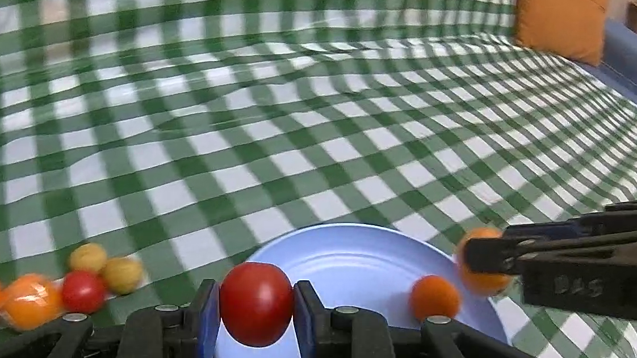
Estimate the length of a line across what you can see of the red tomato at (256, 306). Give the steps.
True span ≈ 3.0 cm
Opposite edges: (256, 262), (256, 346)
Span in the image = 346 - 262 = 84 px
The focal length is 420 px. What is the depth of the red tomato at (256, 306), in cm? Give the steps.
Distance from the camera = focal length · true span / span in the image = 420 · 3.0 / 84 = 15.0 cm
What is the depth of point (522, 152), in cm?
49.1
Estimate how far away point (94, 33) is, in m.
0.478
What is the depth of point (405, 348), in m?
0.091
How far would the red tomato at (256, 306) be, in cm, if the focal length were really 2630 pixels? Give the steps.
Distance from the camera = focal length · true span / span in the image = 2630 · 3.0 / 84 = 93.9 cm
